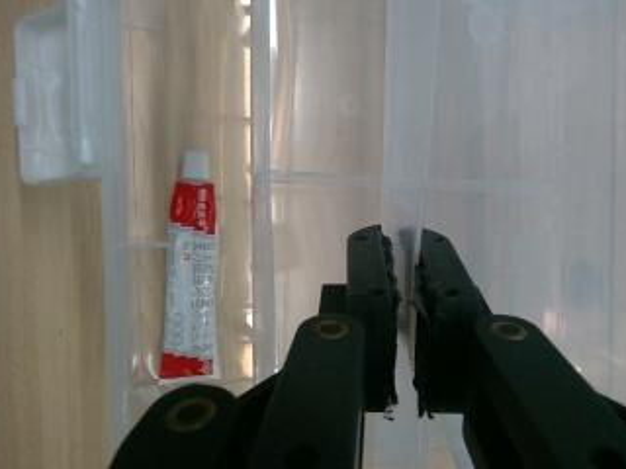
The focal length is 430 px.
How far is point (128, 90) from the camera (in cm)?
23.9
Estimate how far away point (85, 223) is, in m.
0.232
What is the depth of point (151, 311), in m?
0.245
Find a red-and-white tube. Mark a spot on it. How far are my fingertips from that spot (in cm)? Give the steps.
Where the fingertips would meet: pixel (392, 258), depth ≈ 11.2 cm
Red-and-white tube: pixel (188, 350), depth ≈ 24.5 cm
Ahead = object depth - fingertip depth = 24.5 - 11.2 = 13.3 cm
Right of the fingertips ≈ -10.7 cm
Down from the fingertips ≈ 6.1 cm
Total distance = sqrt(ahead^2 + right^2 + down^2) = sqrt(13.3^2 + (-10.7)^2 + 6.1^2) = 18.1 cm
